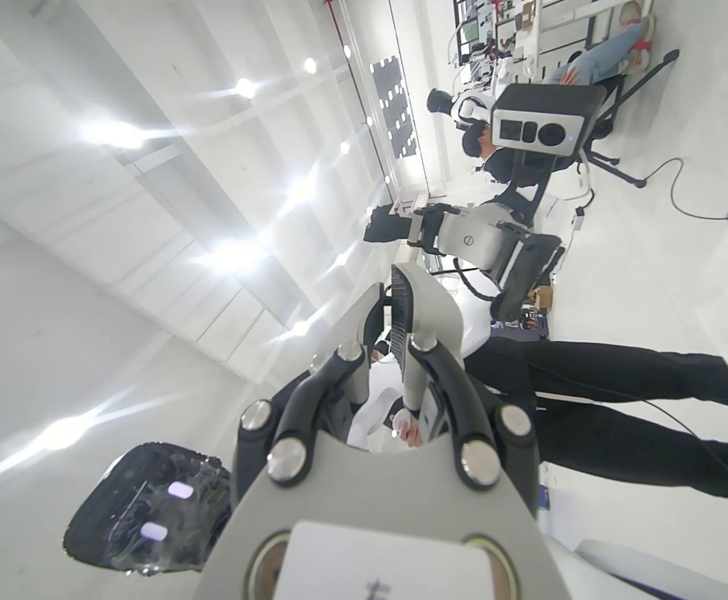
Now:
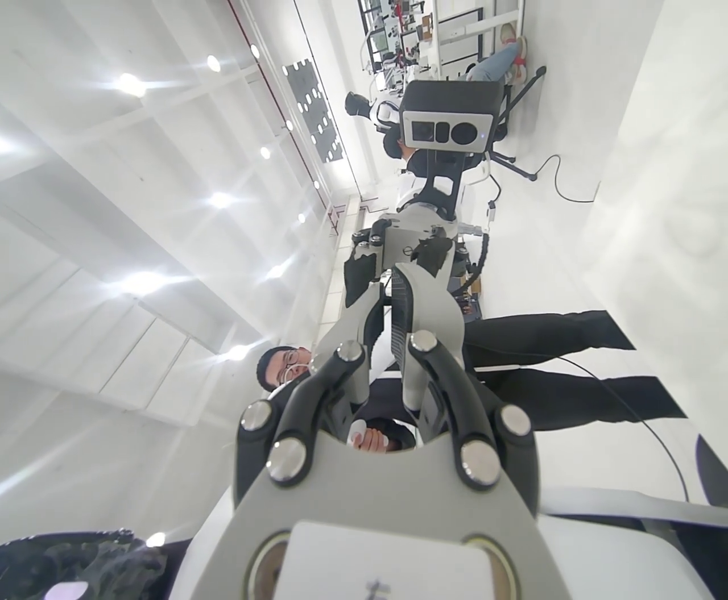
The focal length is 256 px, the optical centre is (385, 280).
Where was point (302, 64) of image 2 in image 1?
[388, 61]
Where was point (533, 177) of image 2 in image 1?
[641, 183]
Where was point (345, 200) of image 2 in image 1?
[413, 196]
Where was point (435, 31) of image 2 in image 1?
[537, 18]
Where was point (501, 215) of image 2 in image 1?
[592, 224]
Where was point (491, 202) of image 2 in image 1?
[580, 208]
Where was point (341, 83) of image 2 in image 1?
[424, 78]
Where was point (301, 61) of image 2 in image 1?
[388, 58]
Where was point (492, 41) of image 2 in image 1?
[607, 24]
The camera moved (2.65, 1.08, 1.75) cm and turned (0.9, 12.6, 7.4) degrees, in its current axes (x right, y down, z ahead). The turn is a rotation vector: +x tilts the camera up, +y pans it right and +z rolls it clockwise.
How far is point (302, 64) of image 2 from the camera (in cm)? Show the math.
Same point in image 1: (388, 61)
Lens distortion: small
Without the rotation = (388, 61) rotated by (-0.9, -12.6, -7.4) degrees = (302, 66)
Shift in y = 66 - 64 = 2 px, too small to triangulate
Estimated depth ~ 537.5 cm
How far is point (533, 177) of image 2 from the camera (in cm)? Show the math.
Same point in image 1: (641, 183)
Lens distortion: small
Without the rotation = (641, 183) rotated by (-0.9, -12.6, -7.4) degrees = (535, 179)
Shift in x = 535 - 533 = 2 px, too small to triangulate
Estimated depth ~ 204.7 cm
